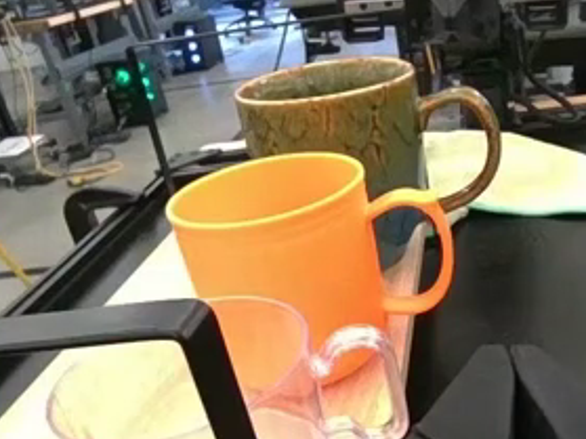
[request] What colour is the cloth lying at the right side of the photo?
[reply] The cloth is pale yellow.
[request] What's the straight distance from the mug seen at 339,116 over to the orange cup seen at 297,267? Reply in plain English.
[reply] Roughly 0.4 feet.
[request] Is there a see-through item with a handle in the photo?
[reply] Yes, there is a clear one at the front.
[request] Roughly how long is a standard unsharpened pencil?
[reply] About 19 centimetres
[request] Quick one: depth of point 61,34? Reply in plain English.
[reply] The depth is 14.7 feet.
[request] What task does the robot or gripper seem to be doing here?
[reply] Handling or sorting drinkware
